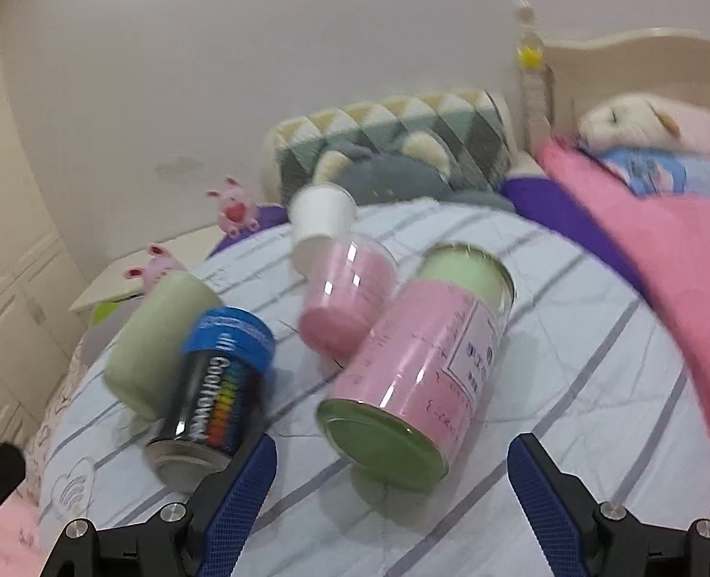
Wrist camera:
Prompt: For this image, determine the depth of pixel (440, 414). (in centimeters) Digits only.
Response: 13.8

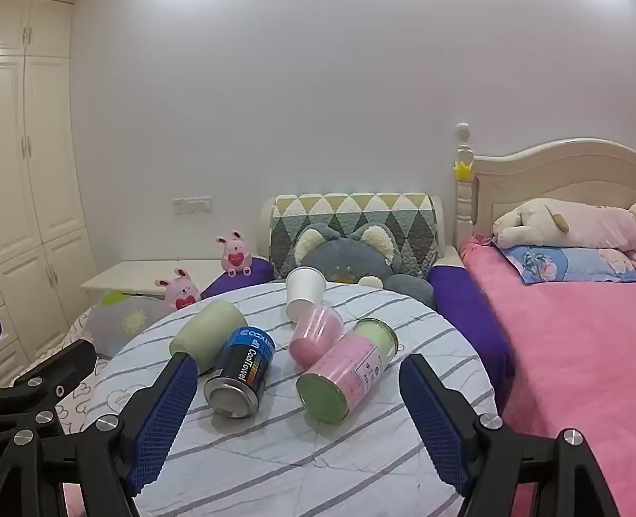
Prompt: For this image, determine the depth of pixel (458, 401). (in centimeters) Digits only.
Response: 8.3

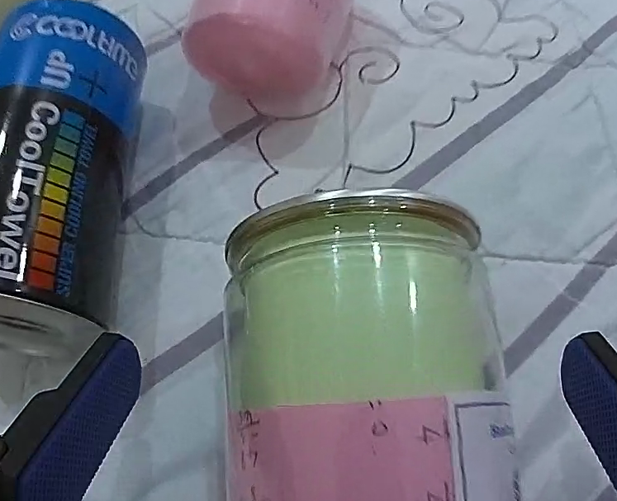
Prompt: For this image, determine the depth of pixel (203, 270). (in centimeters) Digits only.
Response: 16.9

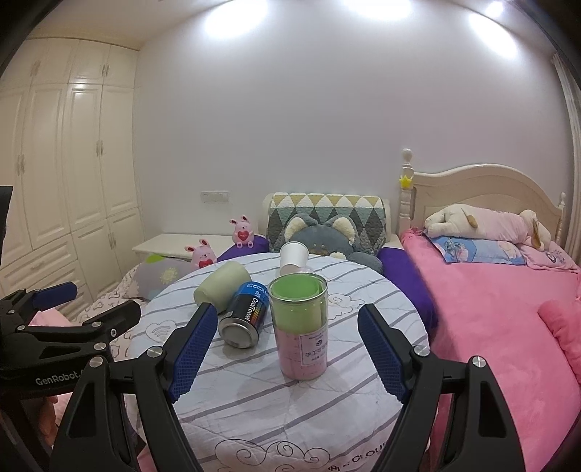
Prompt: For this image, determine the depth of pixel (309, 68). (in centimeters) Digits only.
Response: 104.3

